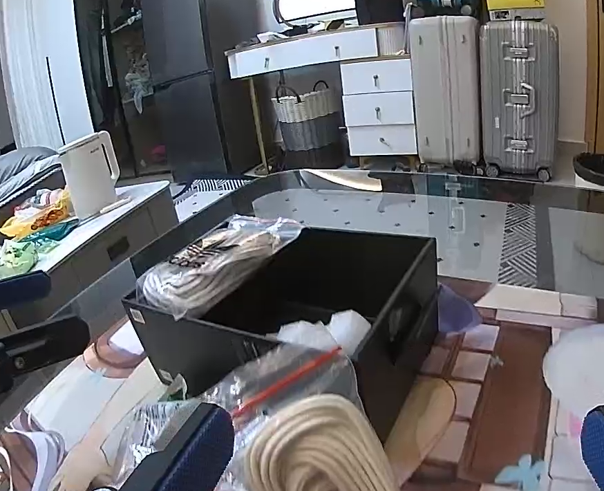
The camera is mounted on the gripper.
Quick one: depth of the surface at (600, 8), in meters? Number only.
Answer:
1.524
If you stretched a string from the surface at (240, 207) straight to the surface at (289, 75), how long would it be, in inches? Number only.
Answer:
79.2
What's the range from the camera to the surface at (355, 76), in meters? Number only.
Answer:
1.906
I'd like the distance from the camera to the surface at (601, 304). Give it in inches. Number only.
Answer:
10.5
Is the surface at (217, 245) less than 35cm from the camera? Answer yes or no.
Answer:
Yes
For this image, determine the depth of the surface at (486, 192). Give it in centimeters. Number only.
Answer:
54.6
